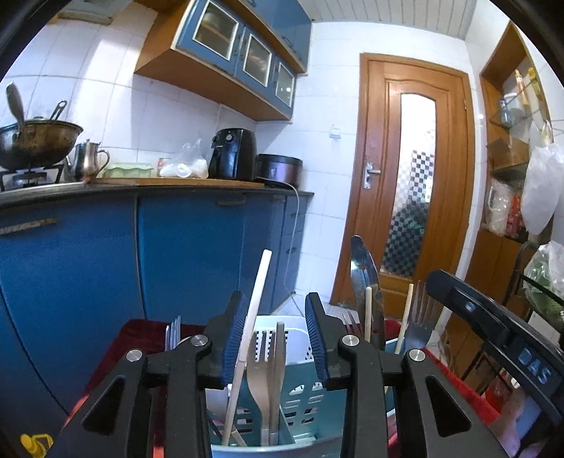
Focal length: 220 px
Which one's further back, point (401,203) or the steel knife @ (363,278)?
Point (401,203)
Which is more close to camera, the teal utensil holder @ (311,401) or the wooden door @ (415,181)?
The teal utensil holder
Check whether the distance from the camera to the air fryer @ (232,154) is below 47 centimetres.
Nope
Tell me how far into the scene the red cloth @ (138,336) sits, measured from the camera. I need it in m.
About 0.283 metres
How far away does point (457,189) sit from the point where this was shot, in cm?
About 112.0 centimetres
